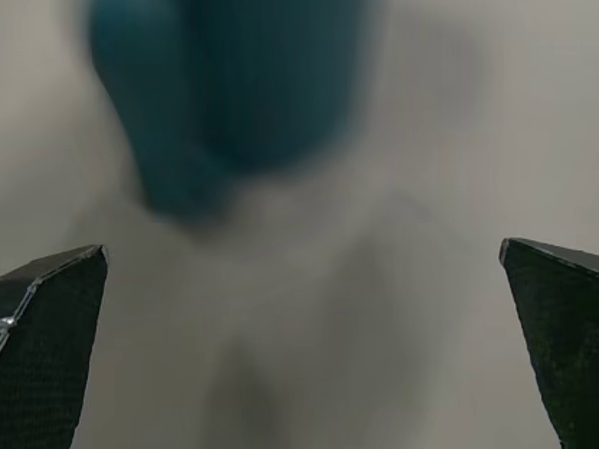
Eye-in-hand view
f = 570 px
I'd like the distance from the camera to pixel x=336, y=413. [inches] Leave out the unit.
4.8
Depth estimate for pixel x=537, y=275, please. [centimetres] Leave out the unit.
9.3
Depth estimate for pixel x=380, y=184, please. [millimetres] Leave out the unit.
153
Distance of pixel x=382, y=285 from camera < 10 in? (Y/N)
Y
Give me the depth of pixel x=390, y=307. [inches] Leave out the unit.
5.3
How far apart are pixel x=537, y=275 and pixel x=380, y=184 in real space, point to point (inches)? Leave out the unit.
2.5
